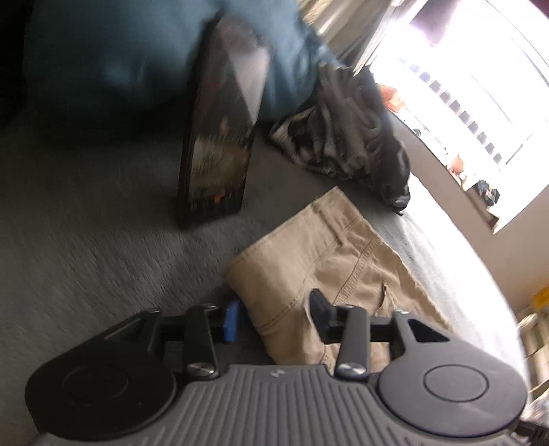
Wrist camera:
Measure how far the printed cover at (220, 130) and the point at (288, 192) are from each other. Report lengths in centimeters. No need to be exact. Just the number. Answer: 13
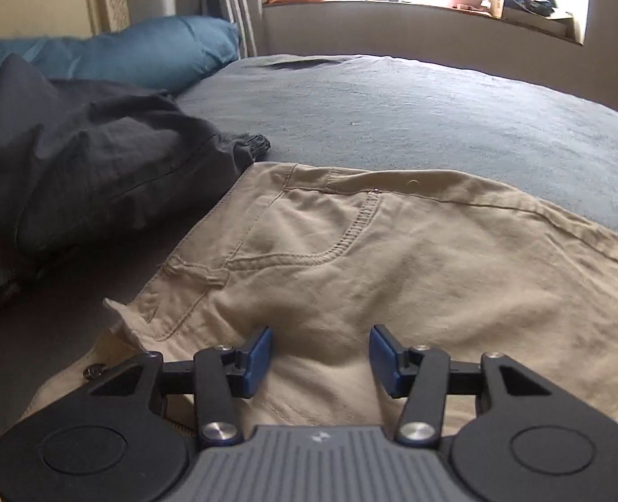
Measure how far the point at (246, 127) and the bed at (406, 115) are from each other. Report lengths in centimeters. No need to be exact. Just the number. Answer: 19
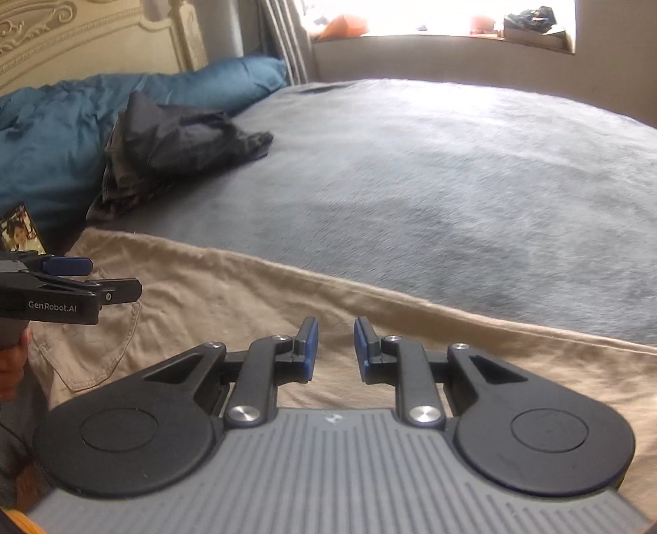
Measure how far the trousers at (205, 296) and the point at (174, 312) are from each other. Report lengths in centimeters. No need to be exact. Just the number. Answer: 3
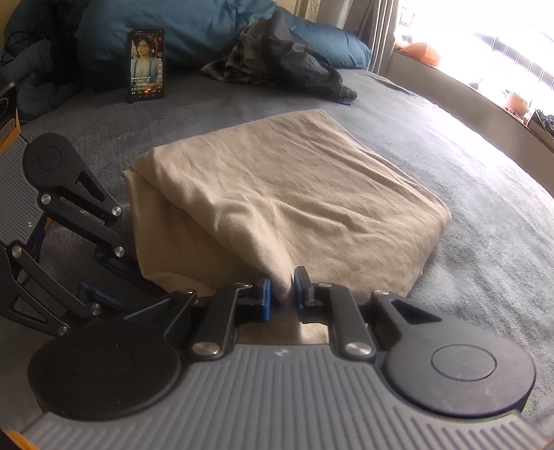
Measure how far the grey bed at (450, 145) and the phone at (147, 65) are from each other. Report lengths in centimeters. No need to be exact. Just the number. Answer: 73
